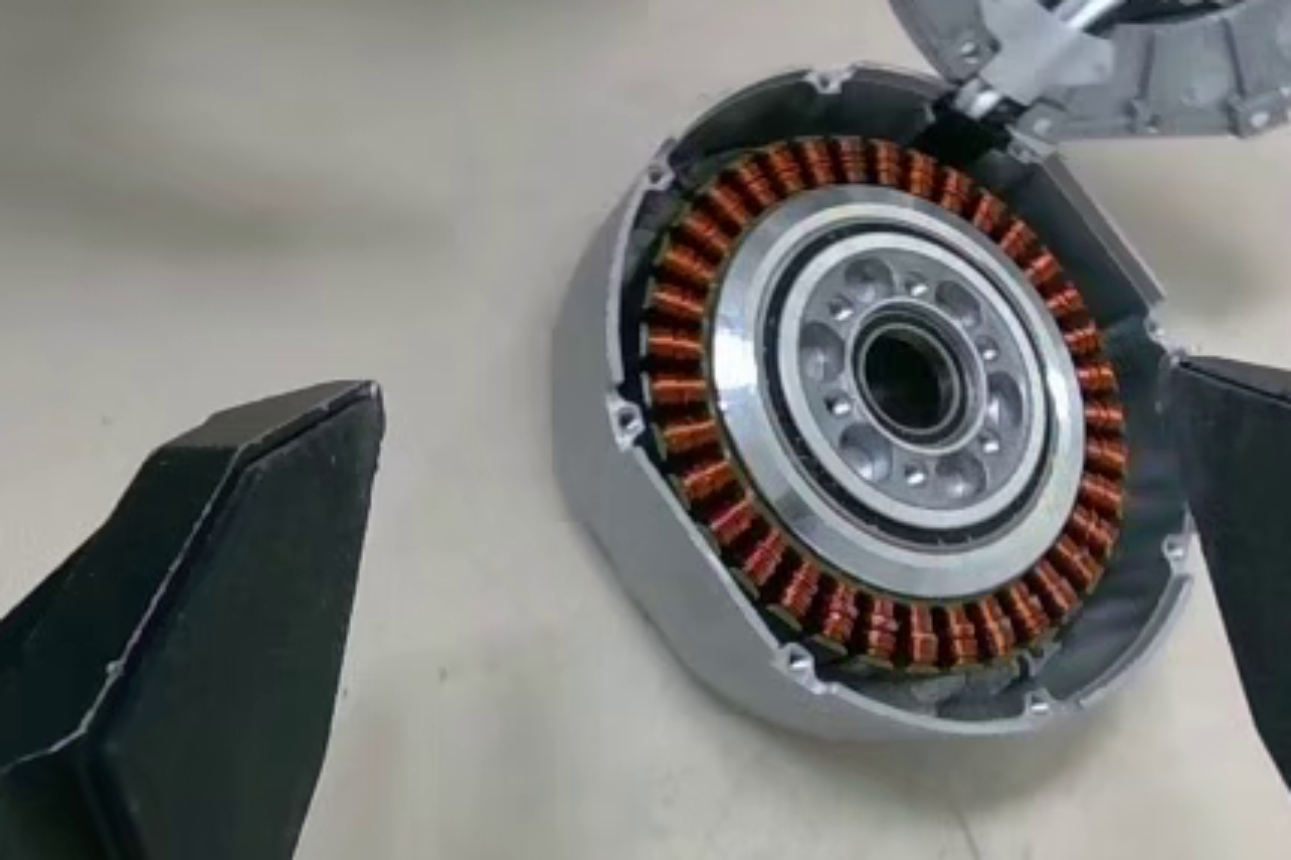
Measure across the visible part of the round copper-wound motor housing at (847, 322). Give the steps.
Physical span ≈ 9.1 cm
Endpoints: (810, 74), (910, 733)
Span in the image = √((910 − 810)² + (733 − 74)²) = 667 px
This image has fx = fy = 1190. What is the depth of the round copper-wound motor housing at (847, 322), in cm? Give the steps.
Depth = focal length × physical span / span in the image = 1190 × 9.1 / 667 = 16.2 cm
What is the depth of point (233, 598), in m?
0.07
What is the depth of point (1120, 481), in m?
0.18
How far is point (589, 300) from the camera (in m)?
0.16
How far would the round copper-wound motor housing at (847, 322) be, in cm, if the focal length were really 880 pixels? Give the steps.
Depth = focal length × physical span / span in the image = 880 × 9.1 / 667 = 12.0 cm
